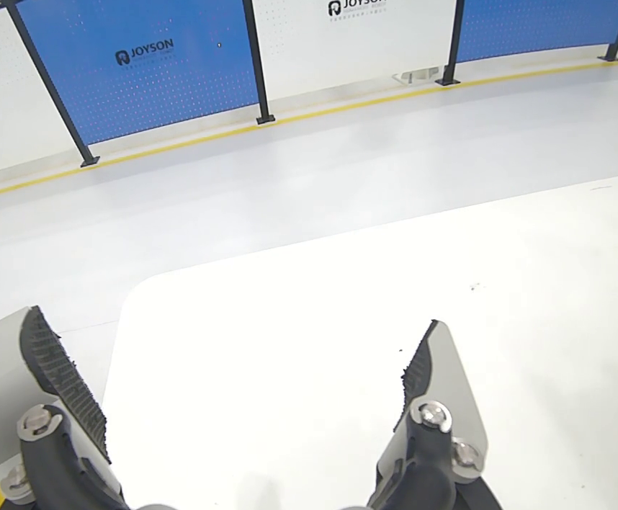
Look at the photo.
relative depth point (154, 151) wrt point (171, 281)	2127 mm
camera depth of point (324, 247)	437 mm
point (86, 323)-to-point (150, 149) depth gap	1223 mm
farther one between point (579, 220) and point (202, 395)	Point (579, 220)
